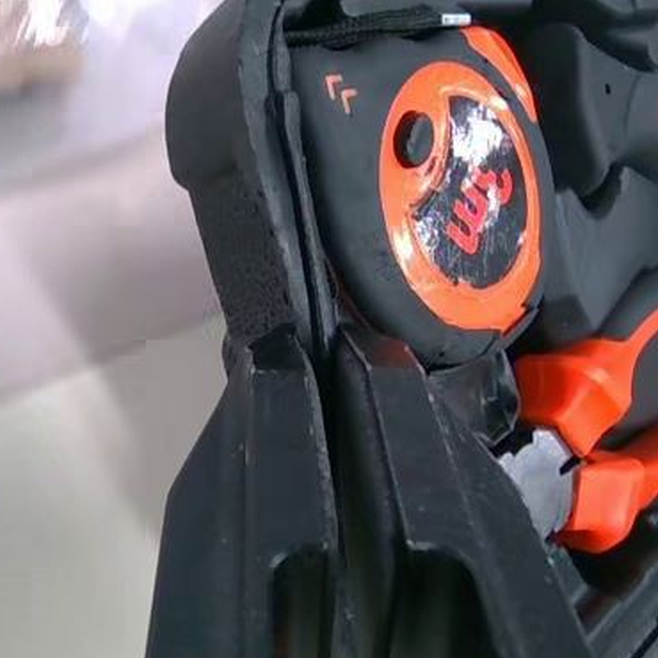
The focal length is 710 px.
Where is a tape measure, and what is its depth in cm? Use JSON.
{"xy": [427, 159], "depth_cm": 11.0}
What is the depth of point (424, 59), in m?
0.112
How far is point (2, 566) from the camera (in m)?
0.139
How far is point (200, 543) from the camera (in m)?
0.062
